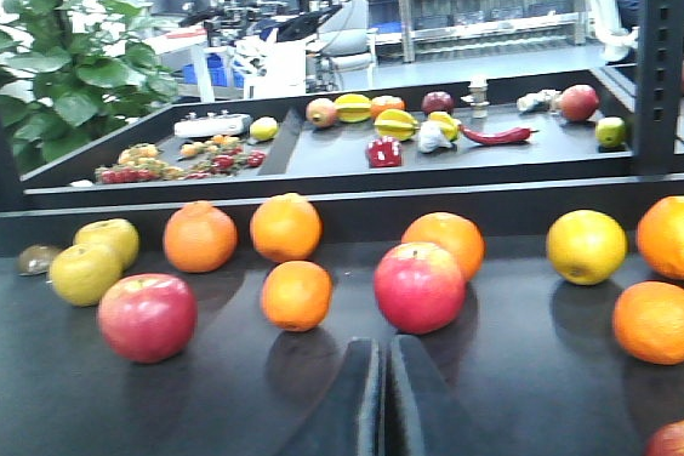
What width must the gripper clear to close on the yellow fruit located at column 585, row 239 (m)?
I'd estimate 0.083 m.
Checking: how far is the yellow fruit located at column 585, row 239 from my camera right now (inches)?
Depth: 25.7 in.
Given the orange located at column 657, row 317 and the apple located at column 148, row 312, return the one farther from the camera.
The apple is the more distant one.
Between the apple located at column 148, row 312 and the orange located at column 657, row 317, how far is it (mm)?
Estimated: 475 mm.
